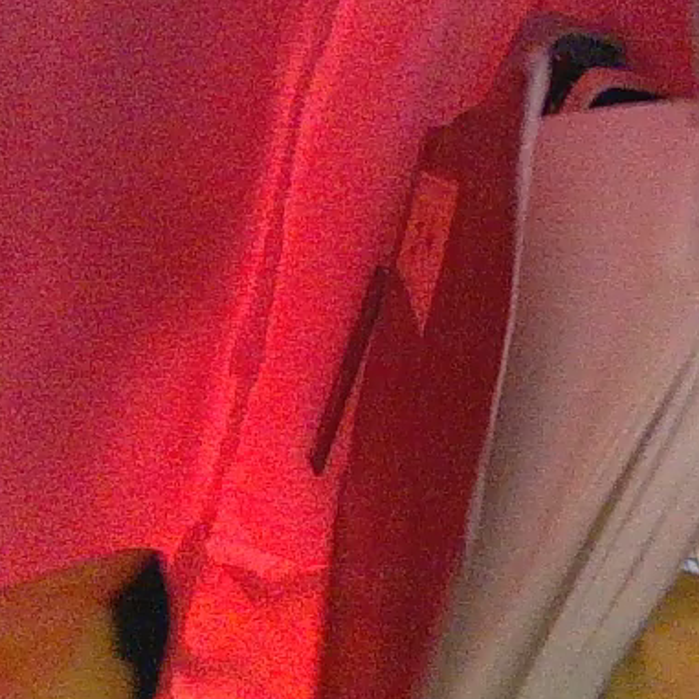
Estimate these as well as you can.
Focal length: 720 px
What's the left-right separation from the fingertips to the book near (637, 415)? I need it in centimetres. Use signs: + is right.
Answer: +2.5
Could you estimate how far the book near (637, 415) is from the camera? I need it in centimetres.
Answer: 6.6
